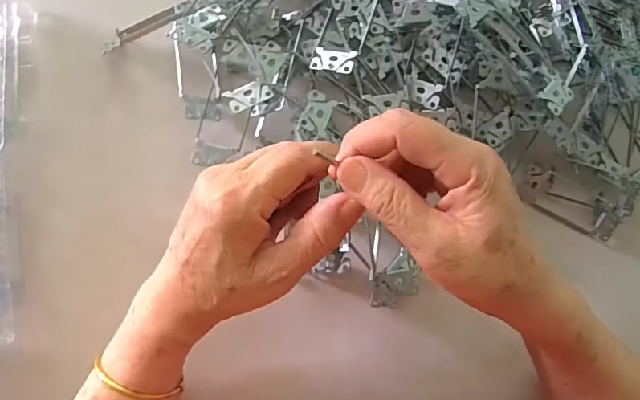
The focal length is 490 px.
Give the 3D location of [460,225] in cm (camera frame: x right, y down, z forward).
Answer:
(7.2, 1.0, 24.4)

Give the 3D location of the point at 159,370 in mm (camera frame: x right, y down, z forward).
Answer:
(-100, 107, 285)

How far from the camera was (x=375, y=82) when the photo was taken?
1.251 ft

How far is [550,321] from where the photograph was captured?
0.257 metres

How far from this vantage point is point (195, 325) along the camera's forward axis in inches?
10.91

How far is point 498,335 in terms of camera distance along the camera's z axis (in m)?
0.383

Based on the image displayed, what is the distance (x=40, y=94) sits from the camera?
394mm

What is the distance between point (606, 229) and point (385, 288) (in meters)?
0.220

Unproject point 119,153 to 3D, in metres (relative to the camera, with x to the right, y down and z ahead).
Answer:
(-0.163, -0.042, 0.385)

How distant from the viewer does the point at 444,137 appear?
0.785 feet

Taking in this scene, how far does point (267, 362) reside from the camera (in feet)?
1.210

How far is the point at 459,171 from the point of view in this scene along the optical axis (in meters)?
0.240

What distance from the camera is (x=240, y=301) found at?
0.882 ft
